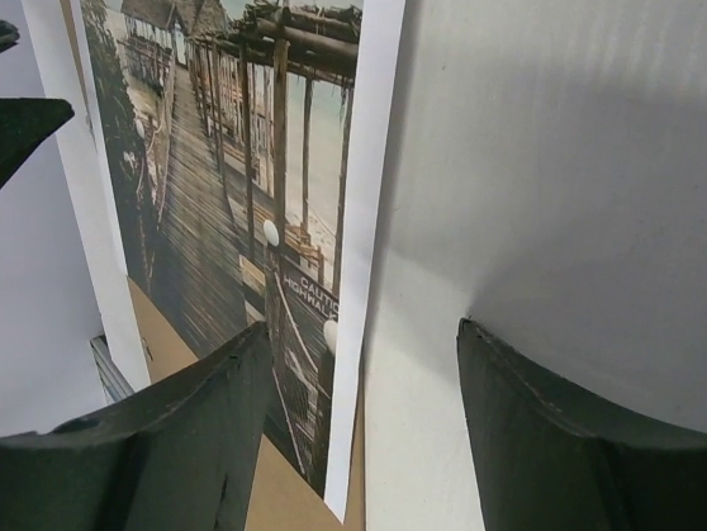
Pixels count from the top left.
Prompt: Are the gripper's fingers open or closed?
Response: The gripper's fingers are open, with a gap between them.

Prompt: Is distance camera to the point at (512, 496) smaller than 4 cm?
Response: no

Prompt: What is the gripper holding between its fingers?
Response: Nothing

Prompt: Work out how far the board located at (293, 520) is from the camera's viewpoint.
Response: 30.6 cm

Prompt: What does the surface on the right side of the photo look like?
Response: It is a plain, smooth, whitish-grey surface with soft shadows on it.

